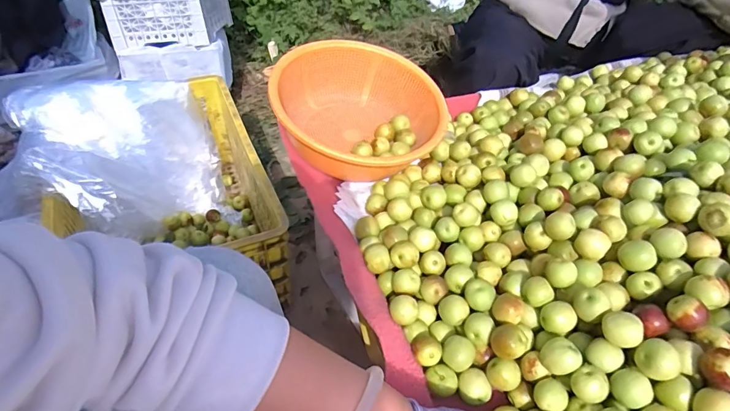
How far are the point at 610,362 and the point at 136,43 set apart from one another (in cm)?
141.2

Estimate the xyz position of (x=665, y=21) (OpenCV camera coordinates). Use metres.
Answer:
(0.726, -0.446, 1.044)

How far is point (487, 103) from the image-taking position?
80.9 cm

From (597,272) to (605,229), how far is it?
0.05m

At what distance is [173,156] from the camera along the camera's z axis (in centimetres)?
100.2

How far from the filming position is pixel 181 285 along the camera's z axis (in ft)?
0.93

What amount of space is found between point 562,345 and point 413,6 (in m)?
1.93

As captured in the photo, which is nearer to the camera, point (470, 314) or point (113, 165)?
point (470, 314)

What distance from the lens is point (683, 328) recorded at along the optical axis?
40.5 centimetres

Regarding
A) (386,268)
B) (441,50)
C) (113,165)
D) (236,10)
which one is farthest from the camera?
(236,10)

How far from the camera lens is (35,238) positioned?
0.809 ft

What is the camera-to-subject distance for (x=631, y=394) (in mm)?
389

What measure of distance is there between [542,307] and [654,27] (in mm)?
960

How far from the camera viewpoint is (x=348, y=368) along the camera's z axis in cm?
34.1

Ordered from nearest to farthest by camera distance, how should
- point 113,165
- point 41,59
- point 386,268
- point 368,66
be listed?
point 386,268, point 368,66, point 113,165, point 41,59

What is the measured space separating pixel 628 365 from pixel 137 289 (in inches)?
16.55

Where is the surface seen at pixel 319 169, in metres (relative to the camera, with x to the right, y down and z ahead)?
(-0.067, -0.053, 0.641)

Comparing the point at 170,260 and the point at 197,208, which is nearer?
the point at 170,260

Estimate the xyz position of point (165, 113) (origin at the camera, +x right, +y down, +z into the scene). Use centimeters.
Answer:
(-45.7, -21.1, 98.8)

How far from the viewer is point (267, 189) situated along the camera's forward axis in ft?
2.60

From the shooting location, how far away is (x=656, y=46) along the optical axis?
105.4 centimetres

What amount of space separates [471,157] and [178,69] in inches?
42.09

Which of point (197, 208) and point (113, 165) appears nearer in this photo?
point (113, 165)
